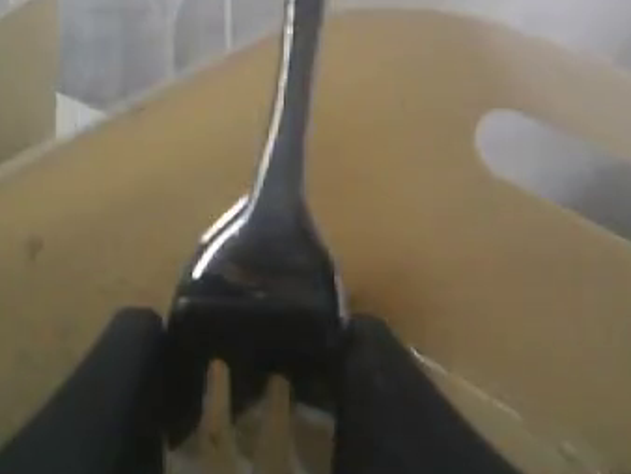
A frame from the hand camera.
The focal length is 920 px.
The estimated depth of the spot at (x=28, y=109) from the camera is 11.2 inches.
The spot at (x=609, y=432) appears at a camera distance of 12.9 inches.
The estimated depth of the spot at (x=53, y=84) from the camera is 11.5 inches.
